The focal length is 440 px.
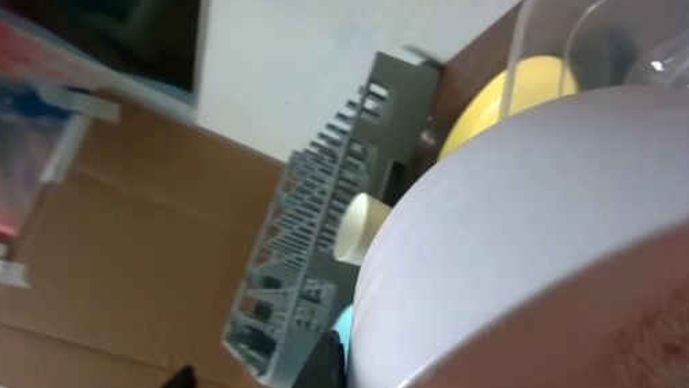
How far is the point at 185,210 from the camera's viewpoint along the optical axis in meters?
1.131

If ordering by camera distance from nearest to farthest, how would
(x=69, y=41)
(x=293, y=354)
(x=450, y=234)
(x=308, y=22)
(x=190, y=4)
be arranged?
(x=450, y=234), (x=293, y=354), (x=308, y=22), (x=190, y=4), (x=69, y=41)

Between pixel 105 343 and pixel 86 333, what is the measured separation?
1.93 inches

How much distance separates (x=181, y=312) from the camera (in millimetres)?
1084

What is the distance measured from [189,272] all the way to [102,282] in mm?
196

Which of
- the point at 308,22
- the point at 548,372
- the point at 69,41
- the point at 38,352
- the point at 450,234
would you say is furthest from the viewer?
the point at 69,41

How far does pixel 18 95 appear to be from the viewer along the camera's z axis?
41.03 inches

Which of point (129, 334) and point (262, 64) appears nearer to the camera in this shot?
point (262, 64)

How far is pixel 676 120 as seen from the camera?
0.068m

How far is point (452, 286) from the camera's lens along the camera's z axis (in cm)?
6.7

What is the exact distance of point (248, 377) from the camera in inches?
39.65

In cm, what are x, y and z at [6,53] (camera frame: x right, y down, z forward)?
(-80.5, -33.4, 104.9)

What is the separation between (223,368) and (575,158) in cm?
117.2

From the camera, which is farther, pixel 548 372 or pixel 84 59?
pixel 84 59

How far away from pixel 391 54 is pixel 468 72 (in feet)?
0.487

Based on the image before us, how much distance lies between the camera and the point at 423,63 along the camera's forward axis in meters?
0.649

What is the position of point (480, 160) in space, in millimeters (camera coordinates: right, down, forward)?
(26, -6, 84)

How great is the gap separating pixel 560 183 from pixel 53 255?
3.892ft

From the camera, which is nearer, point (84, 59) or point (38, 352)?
point (38, 352)

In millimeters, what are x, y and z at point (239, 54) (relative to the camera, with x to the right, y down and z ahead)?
(-192, -254, 809)

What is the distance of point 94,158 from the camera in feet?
3.534

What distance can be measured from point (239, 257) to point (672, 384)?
110.2 cm

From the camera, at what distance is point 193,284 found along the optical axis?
1106 millimetres
